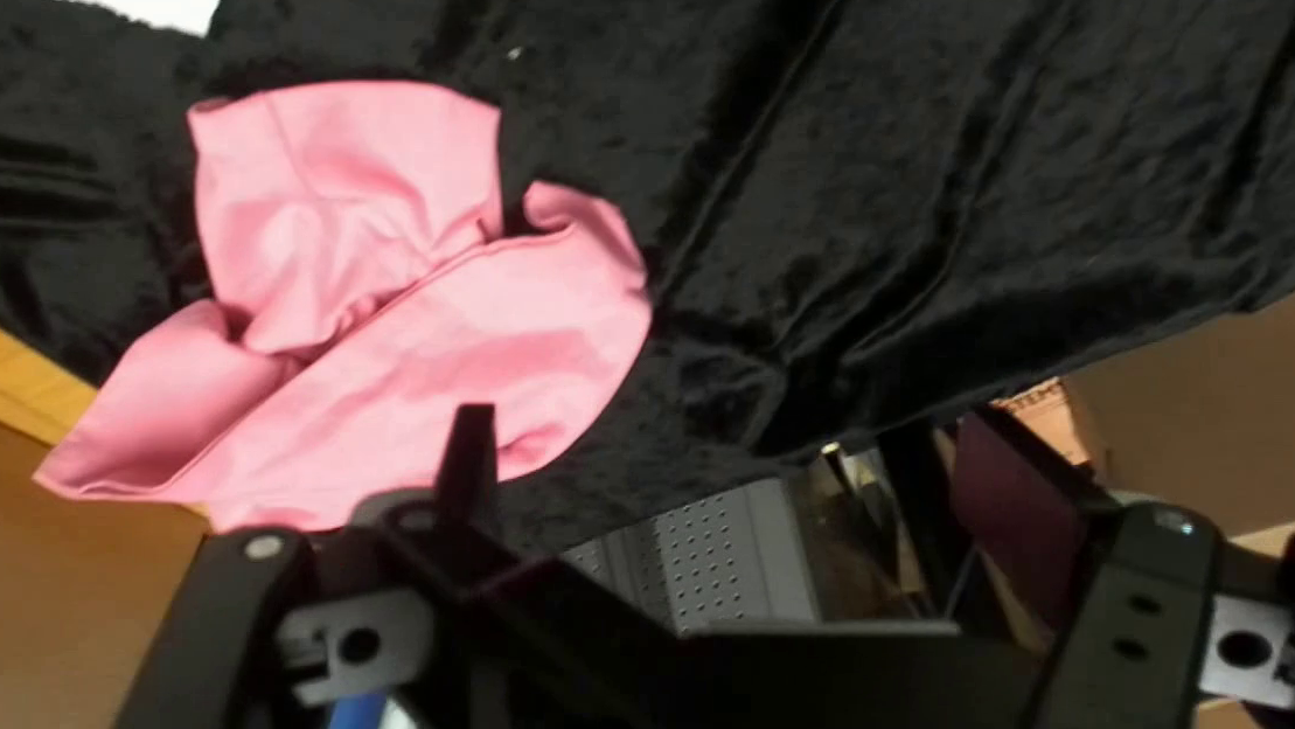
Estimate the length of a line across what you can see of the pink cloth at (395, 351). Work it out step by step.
Physical span ≈ 17.6 cm
Endpoints: (210, 273), (582, 431)
Span in the image = √((582 - 210)² + (431 - 273)²) = 404 px
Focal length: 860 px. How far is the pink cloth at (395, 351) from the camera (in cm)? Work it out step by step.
Depth = focal length × physical span / span in the image = 860 × 17.6 / 404 = 37.5 cm
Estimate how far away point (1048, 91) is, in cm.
32.8
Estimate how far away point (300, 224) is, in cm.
35.1
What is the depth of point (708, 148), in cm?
34.4
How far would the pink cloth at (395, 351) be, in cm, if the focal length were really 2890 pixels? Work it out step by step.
Depth = focal length × physical span / span in the image = 2890 × 17.6 / 404 = 125.9 cm
